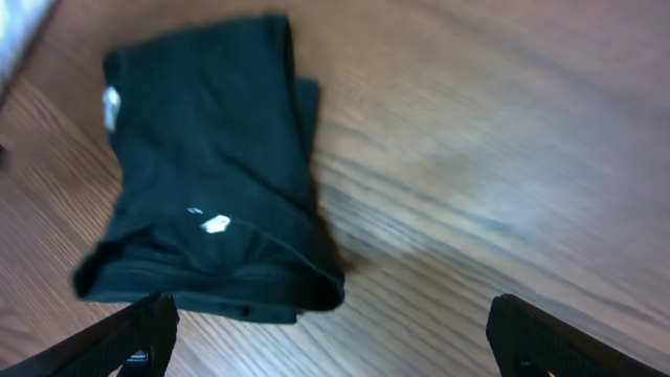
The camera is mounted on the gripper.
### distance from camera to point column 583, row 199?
~180 mm

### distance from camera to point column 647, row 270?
~170 mm

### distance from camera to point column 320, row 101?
~224 mm

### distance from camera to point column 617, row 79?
~180 mm

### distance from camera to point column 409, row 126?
~207 mm

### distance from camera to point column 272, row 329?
~221 mm

